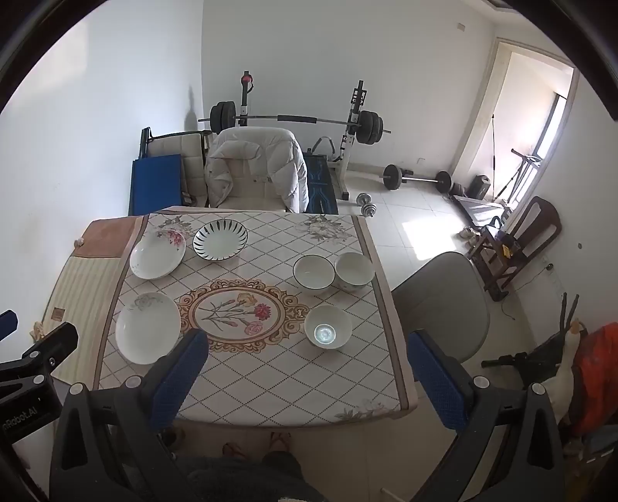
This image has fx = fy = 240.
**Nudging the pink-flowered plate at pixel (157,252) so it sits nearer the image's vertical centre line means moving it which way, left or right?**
Right

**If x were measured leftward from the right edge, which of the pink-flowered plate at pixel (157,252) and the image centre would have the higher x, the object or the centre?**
The object

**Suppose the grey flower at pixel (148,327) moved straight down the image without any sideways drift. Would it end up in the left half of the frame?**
Yes

